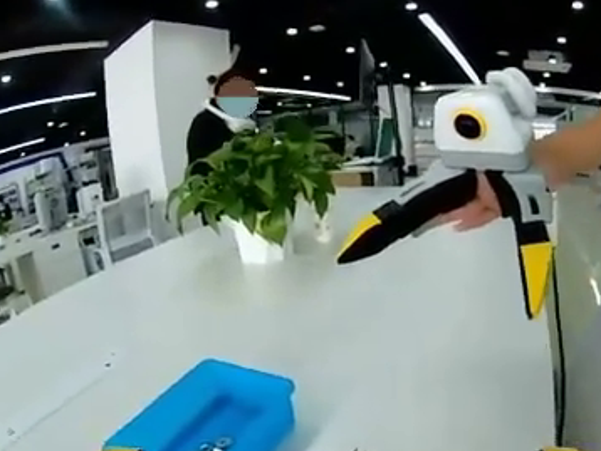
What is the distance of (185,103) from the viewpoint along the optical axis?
323.8 centimetres

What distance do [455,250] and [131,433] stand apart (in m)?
0.749

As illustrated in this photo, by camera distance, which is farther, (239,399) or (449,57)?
(449,57)

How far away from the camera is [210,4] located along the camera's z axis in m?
3.027

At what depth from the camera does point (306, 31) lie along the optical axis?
414.4cm

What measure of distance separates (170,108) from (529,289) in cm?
344.6

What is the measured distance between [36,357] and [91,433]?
32.2cm

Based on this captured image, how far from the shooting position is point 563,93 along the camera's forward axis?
4.510 metres

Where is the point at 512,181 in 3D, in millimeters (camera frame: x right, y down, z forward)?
(157, -40, 232)

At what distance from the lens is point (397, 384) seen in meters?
0.353

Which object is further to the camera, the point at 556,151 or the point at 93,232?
the point at 93,232

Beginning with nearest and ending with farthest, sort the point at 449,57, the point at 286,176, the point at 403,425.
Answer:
1. the point at 403,425
2. the point at 286,176
3. the point at 449,57

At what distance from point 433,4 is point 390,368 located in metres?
4.312

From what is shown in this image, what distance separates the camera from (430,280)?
618mm

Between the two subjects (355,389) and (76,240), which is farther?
(76,240)

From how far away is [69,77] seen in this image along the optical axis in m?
3.740

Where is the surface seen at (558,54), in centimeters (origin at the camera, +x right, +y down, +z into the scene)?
(380.5, -296.6, 400.2)

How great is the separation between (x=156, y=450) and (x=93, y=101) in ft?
19.249

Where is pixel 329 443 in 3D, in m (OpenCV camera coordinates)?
(0.024, 0.201, 0.283)

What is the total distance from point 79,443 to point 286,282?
487 mm

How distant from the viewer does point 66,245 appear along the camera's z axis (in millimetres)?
2257

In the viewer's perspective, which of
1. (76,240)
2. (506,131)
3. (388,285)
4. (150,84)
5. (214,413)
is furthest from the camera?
(150,84)

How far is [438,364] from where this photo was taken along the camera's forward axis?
1.234 feet
